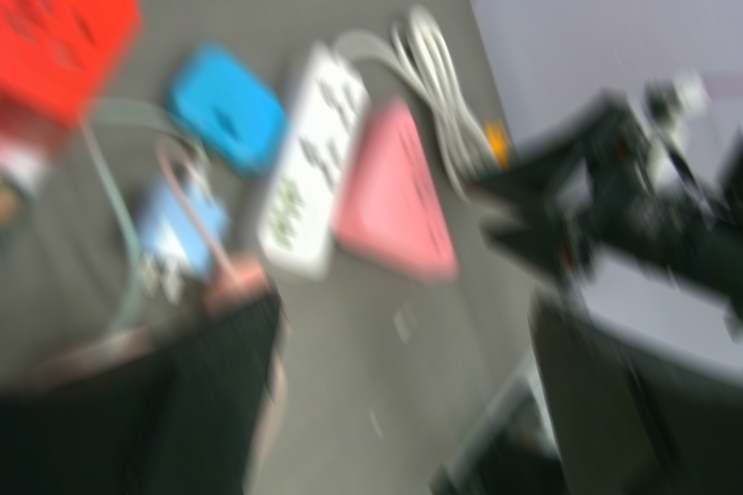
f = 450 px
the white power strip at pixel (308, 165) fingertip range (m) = 0.188
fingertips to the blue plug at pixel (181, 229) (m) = 0.161
